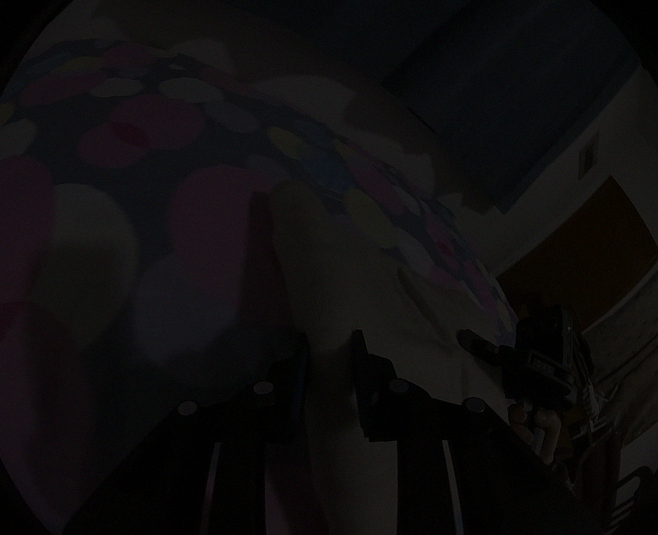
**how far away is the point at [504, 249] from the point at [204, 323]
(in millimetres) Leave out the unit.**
2128

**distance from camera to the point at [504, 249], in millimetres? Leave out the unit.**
1659

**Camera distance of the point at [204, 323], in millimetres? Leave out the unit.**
128

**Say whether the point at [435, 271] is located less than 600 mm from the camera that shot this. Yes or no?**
yes

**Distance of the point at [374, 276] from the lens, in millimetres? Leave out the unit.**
201

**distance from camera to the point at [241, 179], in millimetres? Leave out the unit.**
226

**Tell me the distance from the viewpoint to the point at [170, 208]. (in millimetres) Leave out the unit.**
156

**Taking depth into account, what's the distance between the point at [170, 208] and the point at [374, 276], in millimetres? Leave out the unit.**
169

